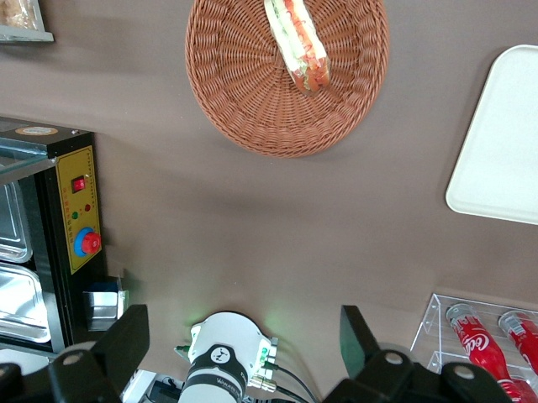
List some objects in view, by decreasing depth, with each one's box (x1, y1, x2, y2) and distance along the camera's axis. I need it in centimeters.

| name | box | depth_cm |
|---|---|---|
| clear plastic bin | [411, 294, 538, 393] | 69.0 |
| silver metal tray | [0, 264, 50, 343] | 66.7 |
| red soda bottle | [498, 311, 538, 374] | 60.2 |
| silver metal tray | [0, 182, 32, 263] | 59.9 |
| red soda bottle | [446, 303, 523, 402] | 56.0 |
| white rectangular tray | [446, 45, 538, 224] | 54.0 |
| brown wicker basket | [186, 0, 388, 157] | 52.6 |
| wrapped sandwich | [264, 0, 330, 95] | 40.9 |

